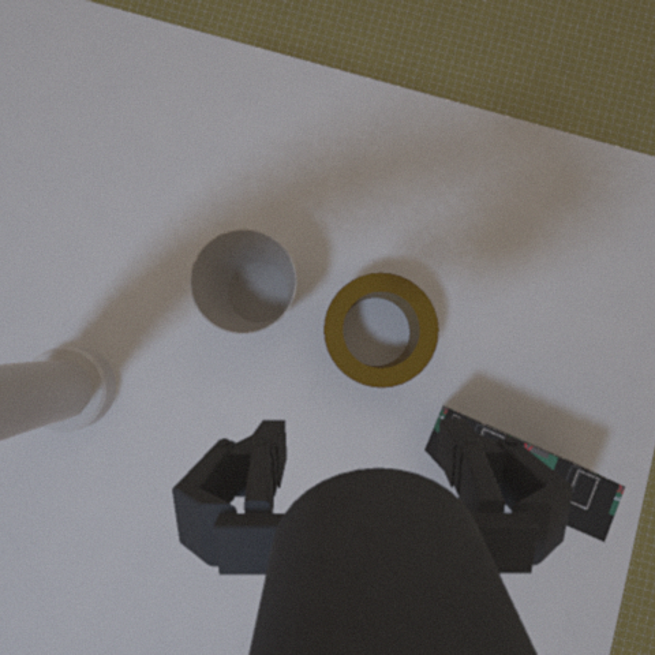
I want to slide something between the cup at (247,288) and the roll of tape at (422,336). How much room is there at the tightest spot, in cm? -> 3.5
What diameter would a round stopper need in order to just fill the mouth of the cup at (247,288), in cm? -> 9.5
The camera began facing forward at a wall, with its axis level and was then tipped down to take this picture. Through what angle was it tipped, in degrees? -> 87
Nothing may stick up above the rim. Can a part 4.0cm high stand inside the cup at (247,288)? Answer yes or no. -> Yes
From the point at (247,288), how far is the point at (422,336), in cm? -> 19.6
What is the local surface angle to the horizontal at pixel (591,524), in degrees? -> 0
